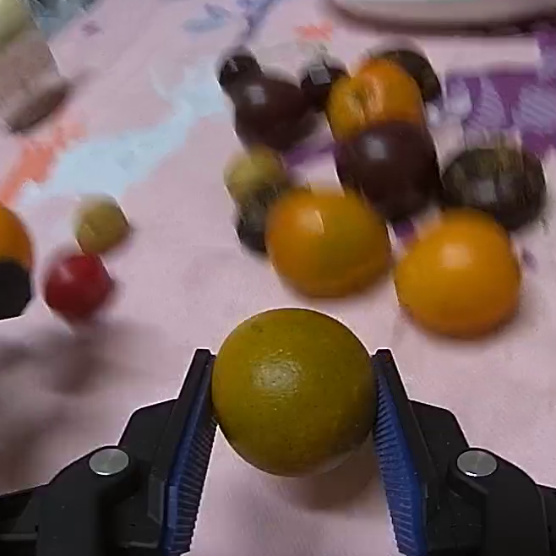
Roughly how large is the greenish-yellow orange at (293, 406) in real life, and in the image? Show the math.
Real size ≈ 3.5 cm
Endpoints: (293, 308), (293, 476)
Apparent size = 476 - 308 = 168 px
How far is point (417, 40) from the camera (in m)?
0.297
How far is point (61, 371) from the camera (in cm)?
19.2
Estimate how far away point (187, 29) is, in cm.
43.6
